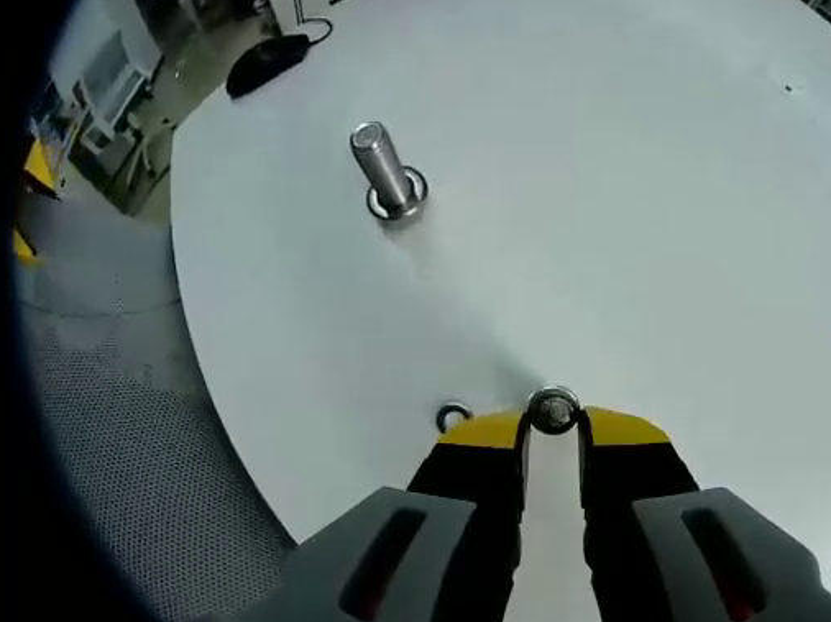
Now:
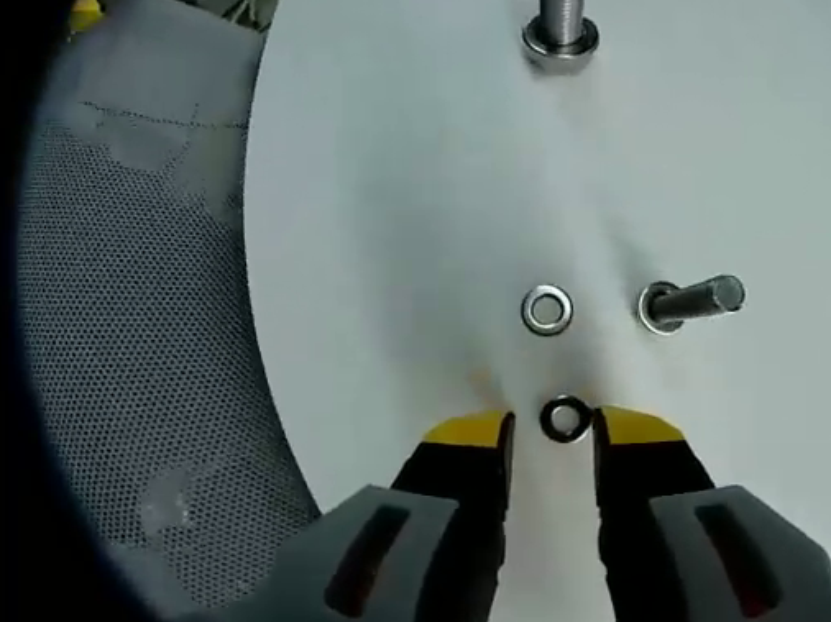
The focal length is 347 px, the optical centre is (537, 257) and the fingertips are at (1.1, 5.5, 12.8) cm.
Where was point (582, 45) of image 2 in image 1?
[415, 198]
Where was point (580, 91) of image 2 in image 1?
[426, 234]
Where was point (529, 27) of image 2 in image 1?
[369, 193]
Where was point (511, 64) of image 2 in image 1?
[367, 225]
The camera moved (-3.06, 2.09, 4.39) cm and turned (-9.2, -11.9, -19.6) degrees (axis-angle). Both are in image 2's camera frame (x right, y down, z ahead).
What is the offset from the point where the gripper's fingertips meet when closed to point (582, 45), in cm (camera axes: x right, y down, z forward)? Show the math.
In image 1: (415, 198)
Lens distortion: too large to triangulate
Estimated depth ≈ 13.5 cm
Right of the camera ≈ 2.0 cm
Down from the camera ≈ -9.7 cm
Offset = (right, down, depth) − fingertips = (2.0, -9.7, 13.5) − (1.1, 5.5, 12.8) = (0.9, -15.2, 0.7) cm
Is that point where the fingertips would close? no
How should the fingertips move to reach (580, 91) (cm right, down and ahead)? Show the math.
In image 1: (426, 234)
Lens distortion: too large to triangulate
Estimated depth ≈ 14.8 cm
Right of the camera ≈ 2.0 cm
Down from the camera ≈ -7.8 cm
Offset = (right, down, depth) − fingertips = (2.0, -7.8, 14.8) − (1.1, 5.5, 12.8) = (0.9, -13.3, 2.0) cm
Is that point where the fingertips would close? no
